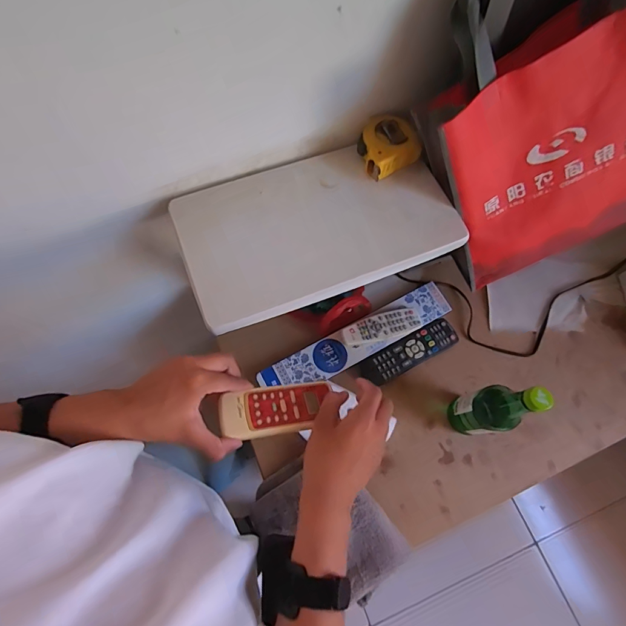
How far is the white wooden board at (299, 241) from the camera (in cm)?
47.5
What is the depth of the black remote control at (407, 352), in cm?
64.5
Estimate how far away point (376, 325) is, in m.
0.631
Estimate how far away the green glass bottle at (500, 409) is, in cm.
52.4
